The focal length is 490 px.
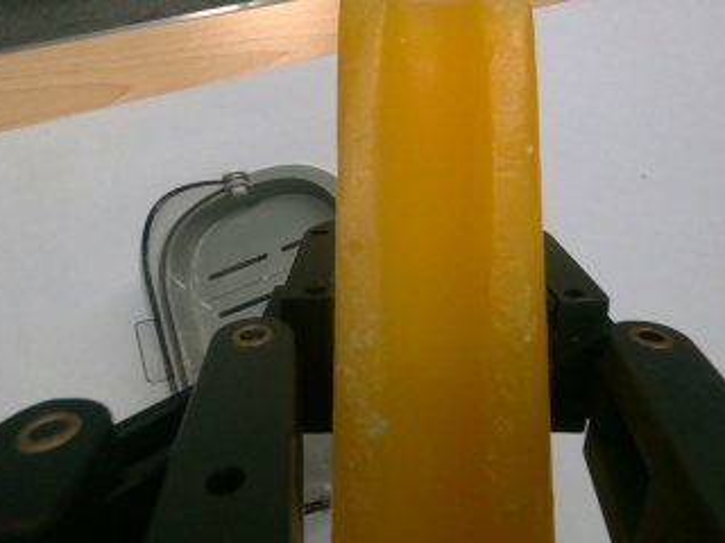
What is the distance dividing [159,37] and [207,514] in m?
0.309

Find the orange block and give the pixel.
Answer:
(433, 272)

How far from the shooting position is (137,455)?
0.229 feet

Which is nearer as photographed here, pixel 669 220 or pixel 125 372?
pixel 125 372

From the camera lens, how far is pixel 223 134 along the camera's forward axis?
254 mm

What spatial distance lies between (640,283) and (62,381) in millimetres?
274

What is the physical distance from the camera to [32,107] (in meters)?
0.265

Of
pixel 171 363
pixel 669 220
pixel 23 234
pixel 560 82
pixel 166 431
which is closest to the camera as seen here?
pixel 166 431

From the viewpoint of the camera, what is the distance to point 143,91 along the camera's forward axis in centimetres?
27.6

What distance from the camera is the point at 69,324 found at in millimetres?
218

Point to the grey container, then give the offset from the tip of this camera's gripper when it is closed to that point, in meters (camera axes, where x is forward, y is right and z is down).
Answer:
[220, 265], offset (0.095, -0.068, 0.002)

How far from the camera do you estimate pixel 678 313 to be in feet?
0.800

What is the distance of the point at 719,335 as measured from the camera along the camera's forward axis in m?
0.242

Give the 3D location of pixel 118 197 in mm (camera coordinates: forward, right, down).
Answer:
(238, -114, -35)

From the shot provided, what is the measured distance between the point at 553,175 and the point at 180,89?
0.212 m

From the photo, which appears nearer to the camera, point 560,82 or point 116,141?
point 116,141

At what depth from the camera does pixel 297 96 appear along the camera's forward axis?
26.5 centimetres

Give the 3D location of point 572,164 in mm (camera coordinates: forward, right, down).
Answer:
(267, 117, -60)

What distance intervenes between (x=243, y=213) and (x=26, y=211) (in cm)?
10.7
